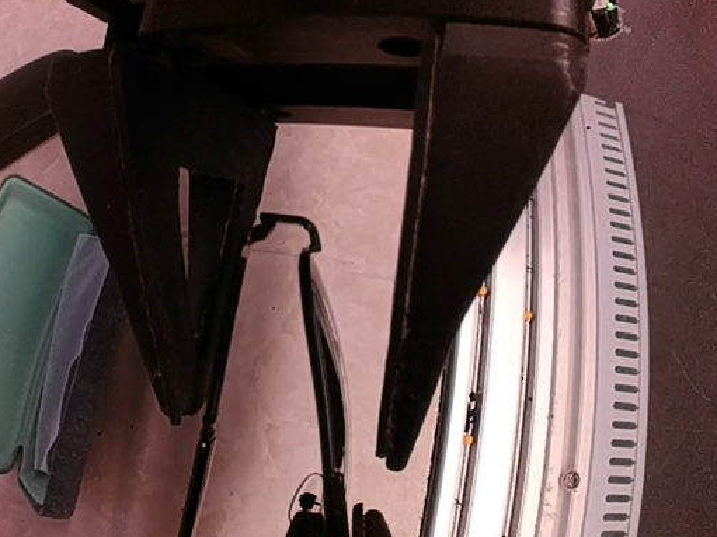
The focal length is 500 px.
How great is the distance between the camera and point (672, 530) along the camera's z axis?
23.1cm

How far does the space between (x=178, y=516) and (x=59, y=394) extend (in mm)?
90

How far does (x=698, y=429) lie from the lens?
0.835 feet

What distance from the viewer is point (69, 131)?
0.072 meters

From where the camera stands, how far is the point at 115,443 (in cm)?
23.5

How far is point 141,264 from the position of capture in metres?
0.078

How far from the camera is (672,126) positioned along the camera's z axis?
343 millimetres

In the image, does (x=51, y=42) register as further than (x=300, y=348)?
Yes

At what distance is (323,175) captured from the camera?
0.991ft

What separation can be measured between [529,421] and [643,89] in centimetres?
29.6

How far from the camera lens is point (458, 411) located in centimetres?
25.6

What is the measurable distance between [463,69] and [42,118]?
1.081 feet

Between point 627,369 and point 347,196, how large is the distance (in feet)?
0.661

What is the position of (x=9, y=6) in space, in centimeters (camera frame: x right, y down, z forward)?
(-34.4, -26.8, 36.0)

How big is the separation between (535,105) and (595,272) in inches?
10.41

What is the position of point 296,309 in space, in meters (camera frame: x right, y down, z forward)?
(-0.034, 0.022, 0.270)

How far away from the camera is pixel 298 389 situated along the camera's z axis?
0.834ft

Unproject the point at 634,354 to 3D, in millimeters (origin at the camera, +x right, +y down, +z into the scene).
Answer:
(171, 51, 270)

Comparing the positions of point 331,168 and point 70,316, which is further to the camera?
point 331,168

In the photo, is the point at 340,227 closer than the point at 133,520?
No

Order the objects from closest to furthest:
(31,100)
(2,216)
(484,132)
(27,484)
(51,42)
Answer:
(484,132) → (27,484) → (2,216) → (31,100) → (51,42)

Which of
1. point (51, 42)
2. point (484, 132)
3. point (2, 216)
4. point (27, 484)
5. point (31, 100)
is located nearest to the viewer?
point (484, 132)
